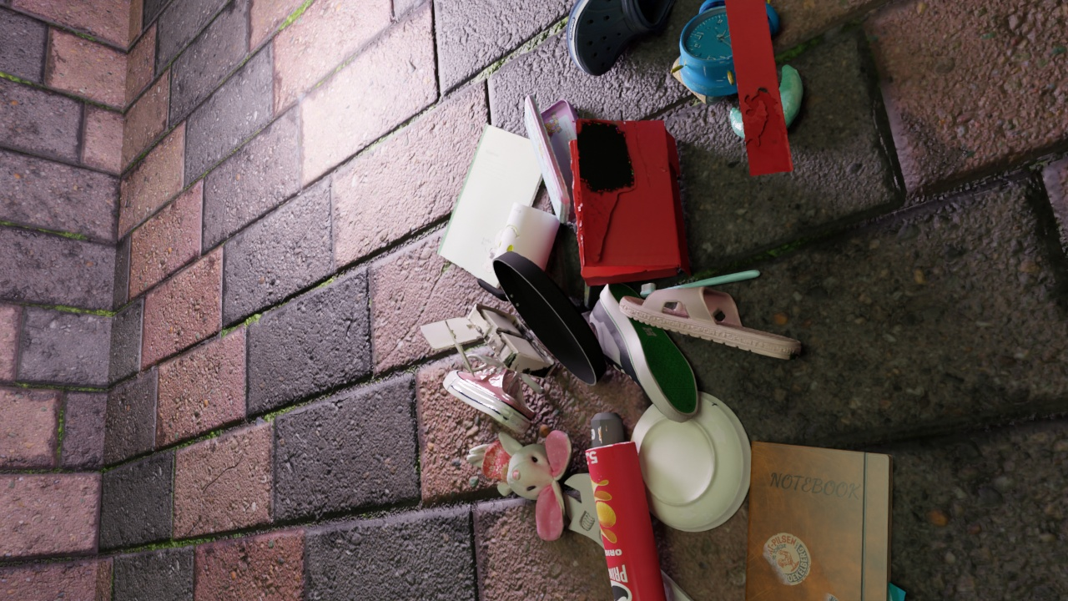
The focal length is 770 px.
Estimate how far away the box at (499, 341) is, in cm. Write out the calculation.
Edges: (420, 327), (553, 361)
Real size across the line of sight ≈ 20.9 cm
Apparent size = √((553 − 420)² + (361 − 327)²) = 137 px
Distance from the camera = focal length × real size ÷ apparent size = 770 × 20.9 ÷ 137 = 117.5 cm
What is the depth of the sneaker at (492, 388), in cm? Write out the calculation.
Edges: (447, 373), (532, 421)
Real size across the line of sight ≈ 15.2 cm
Apparent size = √((532 − 447)² + (421 − 373)²) = 98 px
Distance from the camera = focal length × real size ÷ apparent size = 770 × 15.2 ÷ 98 = 119.4 cm
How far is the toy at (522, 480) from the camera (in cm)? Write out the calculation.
Edges: (553, 430), (552, 541)
Real size across the line of sight ≈ 16.6 cm
Apparent size = √((553 − 552)² + (541 − 430)²) = 111 px
Distance from the camera = focal length × real size ÷ apparent size = 770 × 16.6 ÷ 111 = 115.2 cm
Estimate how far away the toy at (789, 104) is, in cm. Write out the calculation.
Edges: (735, 134), (801, 79)
Real size across the line of sight ≈ 11.1 cm
Apparent size = √((801 − 735)² + (134 − 79)²) = 86 px
Distance from the camera = focal length × real size ÷ apparent size = 770 × 11.1 ÷ 86 = 99.4 cm
